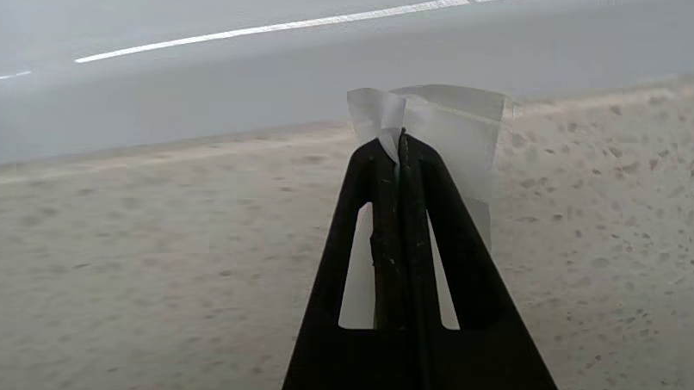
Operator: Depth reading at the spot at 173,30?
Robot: About 0.288 m
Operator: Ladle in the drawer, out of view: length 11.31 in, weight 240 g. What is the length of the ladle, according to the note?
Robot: 11.31 in
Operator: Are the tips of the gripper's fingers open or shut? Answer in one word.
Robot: Shut
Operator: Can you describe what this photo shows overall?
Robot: A gripper is holding a thin, pale, slightly see-through sheet or bag. Beneath it is a beige speckled surface, and a smooth grey area with a bright streak of light runs across the top.
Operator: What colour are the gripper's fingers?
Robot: Black
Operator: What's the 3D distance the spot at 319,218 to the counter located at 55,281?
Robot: About 0.098 m
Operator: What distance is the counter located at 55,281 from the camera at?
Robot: About 0.201 m
